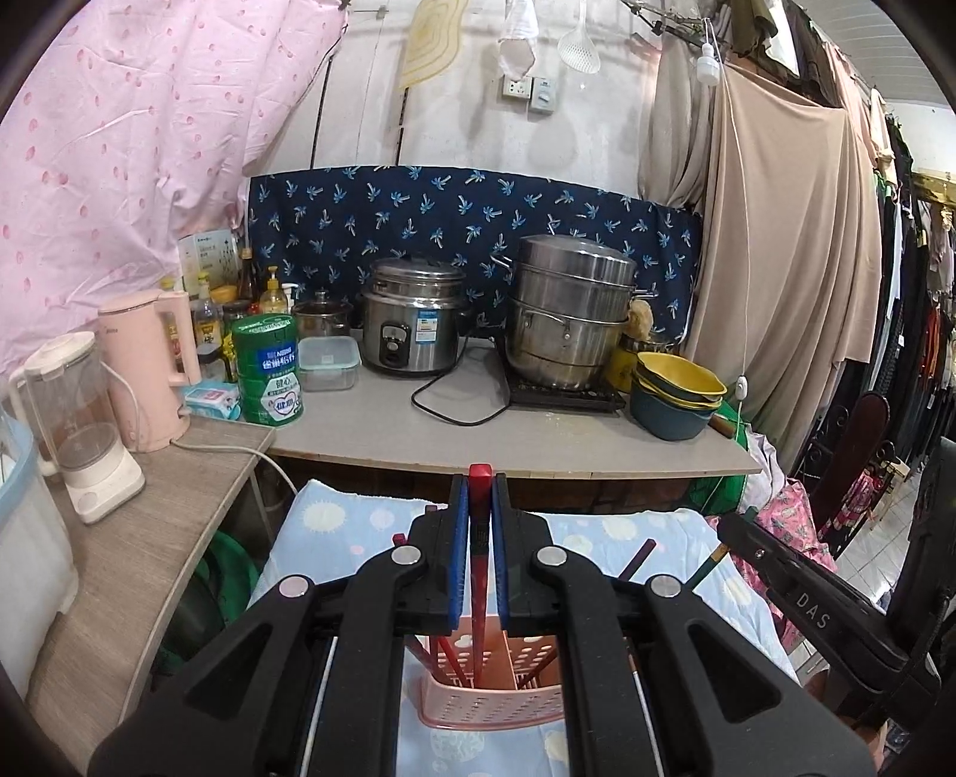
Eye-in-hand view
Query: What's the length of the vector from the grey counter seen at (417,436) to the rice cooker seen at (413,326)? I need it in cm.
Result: ~26.5 centimeters
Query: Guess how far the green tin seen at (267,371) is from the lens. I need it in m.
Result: Close to 0.552 meters.
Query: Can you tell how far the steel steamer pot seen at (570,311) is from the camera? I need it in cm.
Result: Approximately 72.3 centimeters.
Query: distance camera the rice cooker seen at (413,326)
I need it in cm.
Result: Roughly 79.1 centimeters from the viewpoint.
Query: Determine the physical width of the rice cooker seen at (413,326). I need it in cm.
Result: Close to 22.8 centimeters.
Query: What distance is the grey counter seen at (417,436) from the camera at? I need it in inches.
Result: It's roughly 25.7 inches from the lens.
